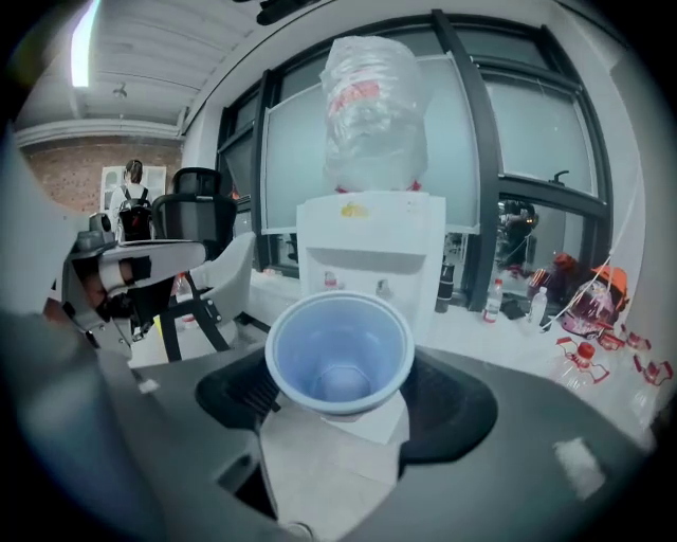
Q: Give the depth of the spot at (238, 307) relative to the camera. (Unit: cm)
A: 45.3 centimeters
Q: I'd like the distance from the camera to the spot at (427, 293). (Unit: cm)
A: 25.7 centimeters
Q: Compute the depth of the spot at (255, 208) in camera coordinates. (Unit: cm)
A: 126.0 centimeters
